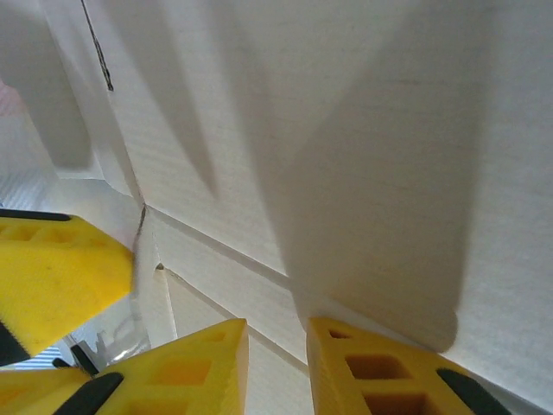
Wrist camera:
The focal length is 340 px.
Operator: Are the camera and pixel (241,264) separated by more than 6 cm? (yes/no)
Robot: yes
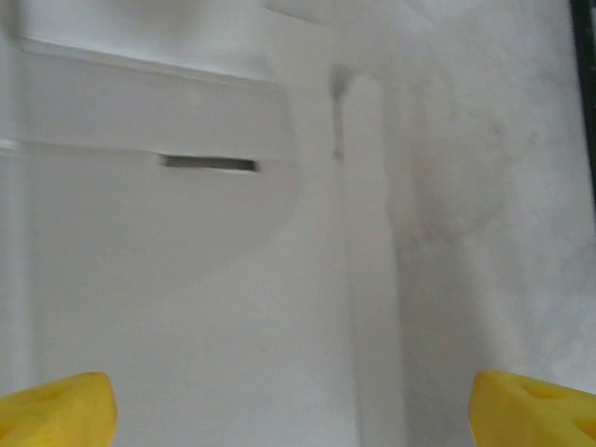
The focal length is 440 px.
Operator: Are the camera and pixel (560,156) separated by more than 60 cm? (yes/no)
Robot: no
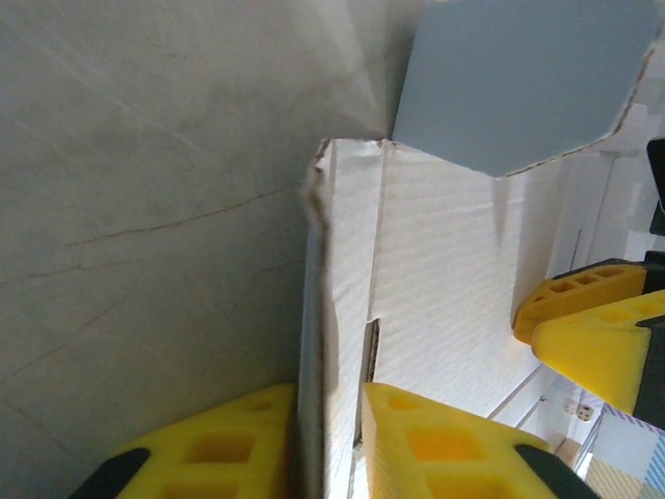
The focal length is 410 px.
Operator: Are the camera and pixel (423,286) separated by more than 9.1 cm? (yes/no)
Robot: yes
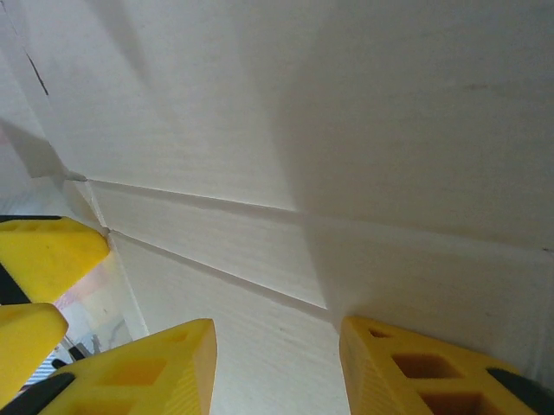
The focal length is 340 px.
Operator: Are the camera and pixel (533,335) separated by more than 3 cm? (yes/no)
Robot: yes
